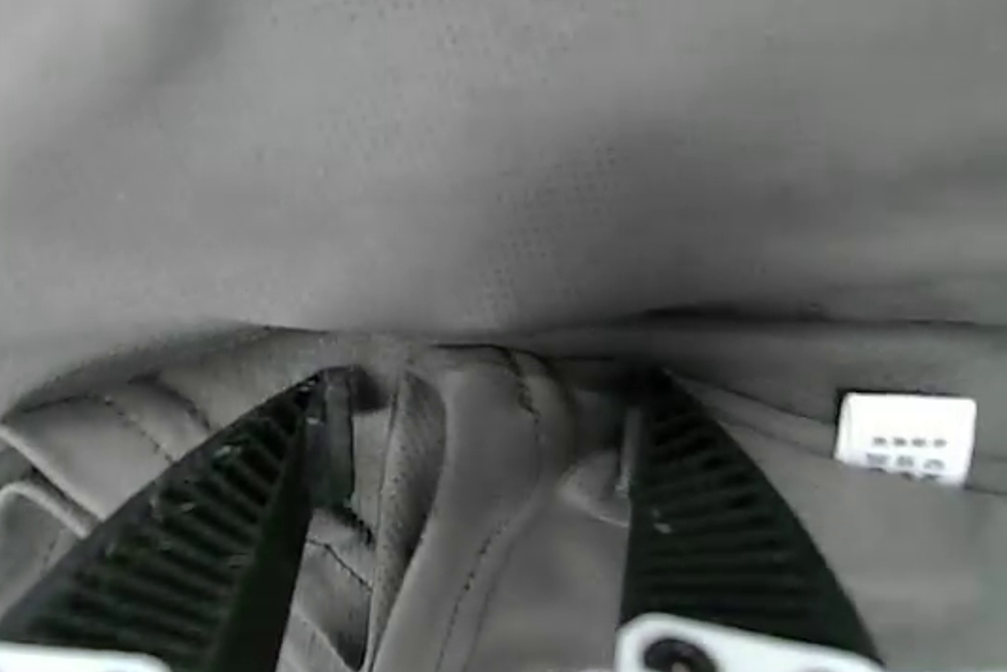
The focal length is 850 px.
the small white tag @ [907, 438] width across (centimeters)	2.3
